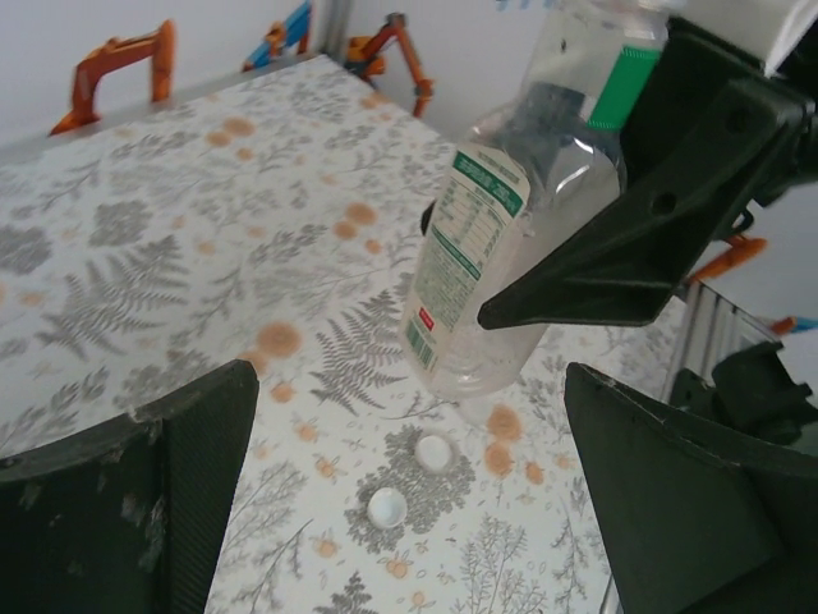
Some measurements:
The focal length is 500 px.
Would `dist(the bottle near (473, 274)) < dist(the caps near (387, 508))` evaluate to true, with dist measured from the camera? yes
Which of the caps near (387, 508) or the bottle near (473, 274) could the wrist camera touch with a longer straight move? the caps
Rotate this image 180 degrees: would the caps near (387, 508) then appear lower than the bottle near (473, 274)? no
